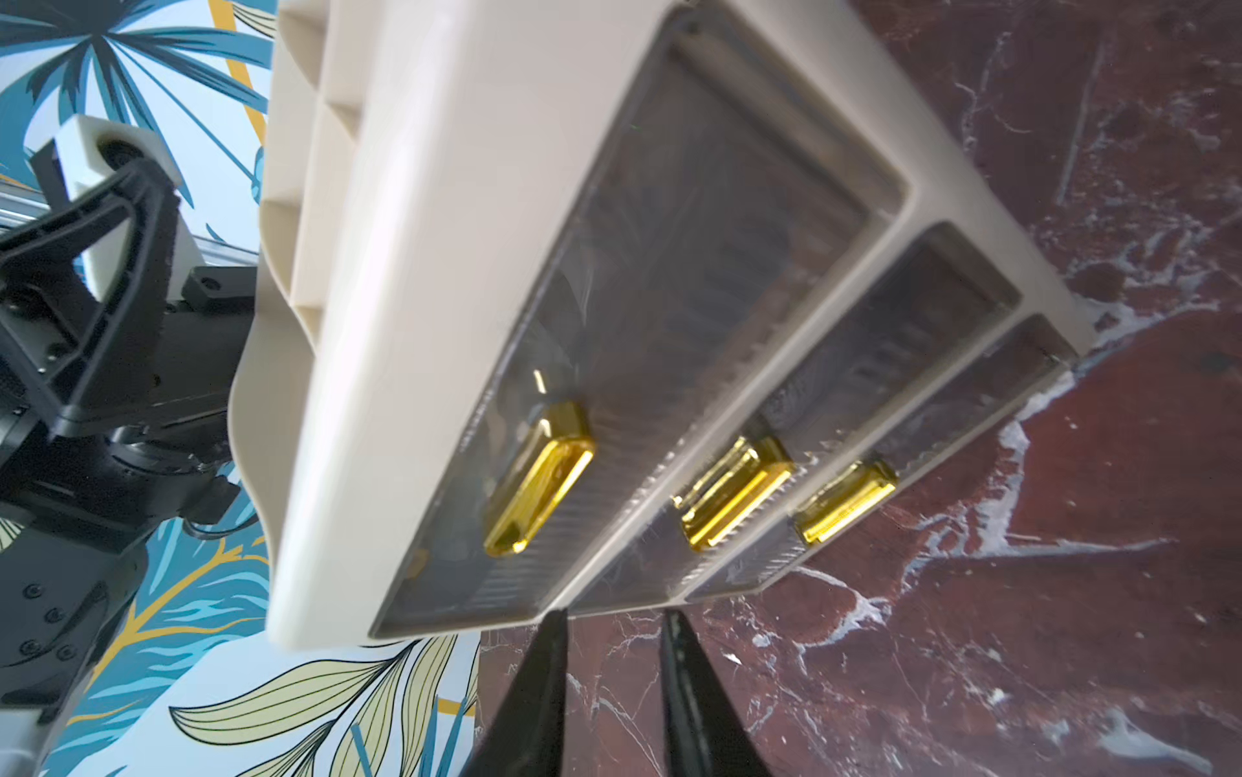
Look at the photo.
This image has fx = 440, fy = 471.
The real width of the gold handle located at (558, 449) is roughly 0.014 metres.
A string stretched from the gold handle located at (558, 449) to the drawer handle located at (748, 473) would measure 0.073 metres.
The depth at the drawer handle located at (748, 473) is 0.143 metres.
